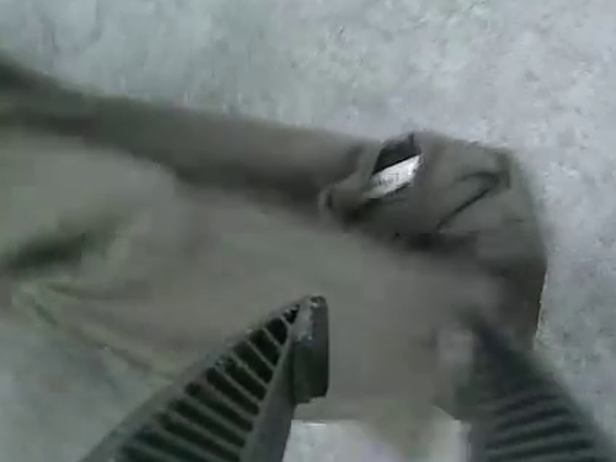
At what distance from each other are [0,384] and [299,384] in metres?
0.209

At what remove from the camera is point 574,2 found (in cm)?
31.8

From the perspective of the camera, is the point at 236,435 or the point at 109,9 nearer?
the point at 236,435

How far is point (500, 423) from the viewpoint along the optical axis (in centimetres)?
9.5

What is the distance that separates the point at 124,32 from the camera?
0.304 meters

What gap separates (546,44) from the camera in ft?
1.032

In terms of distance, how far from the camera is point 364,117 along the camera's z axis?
1.003ft

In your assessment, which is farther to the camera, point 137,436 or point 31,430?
point 31,430

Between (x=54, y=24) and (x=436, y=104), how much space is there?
0.576 ft

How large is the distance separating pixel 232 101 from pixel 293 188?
0.061 m

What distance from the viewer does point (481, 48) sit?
31.3 centimetres

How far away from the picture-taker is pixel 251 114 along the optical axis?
0.303 m

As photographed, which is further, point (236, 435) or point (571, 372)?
point (571, 372)

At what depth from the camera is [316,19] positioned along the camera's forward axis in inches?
12.19

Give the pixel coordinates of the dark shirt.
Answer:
(185, 239)

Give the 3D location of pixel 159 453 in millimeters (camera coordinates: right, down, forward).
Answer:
(-19, 29, 91)

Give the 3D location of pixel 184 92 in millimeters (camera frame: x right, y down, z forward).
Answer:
(-56, -63, 303)

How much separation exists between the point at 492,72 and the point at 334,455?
193 mm
